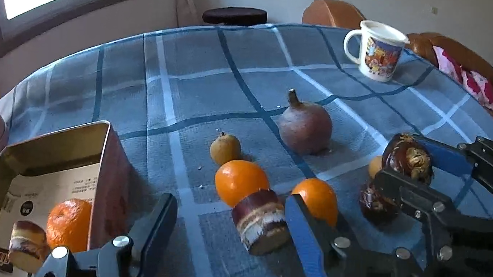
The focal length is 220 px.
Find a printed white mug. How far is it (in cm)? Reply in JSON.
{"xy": [378, 54], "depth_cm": 30.3}
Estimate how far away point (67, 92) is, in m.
0.272
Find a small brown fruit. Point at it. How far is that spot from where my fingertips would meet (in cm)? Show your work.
Where the fingertips would meet: at (228, 198), depth ≈ 13.1 cm
Small brown fruit: at (226, 148), depth ≈ 18.1 cm
Ahead = object depth - fingertip depth = 18.1 - 13.1 = 5.0 cm
Right of the fingertips ≈ -0.2 cm
Down from the fingertips ≈ -2.8 cm
Distance = √(ahead² + right² + down²) = √(5.0² + (-0.2)² + (-2.8)²) = 5.7 cm
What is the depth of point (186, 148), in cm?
20.6
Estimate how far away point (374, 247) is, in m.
0.124
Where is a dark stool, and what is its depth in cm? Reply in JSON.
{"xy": [235, 16], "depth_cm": 176.5}
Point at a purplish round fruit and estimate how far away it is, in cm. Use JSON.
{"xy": [305, 128], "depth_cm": 17.8}
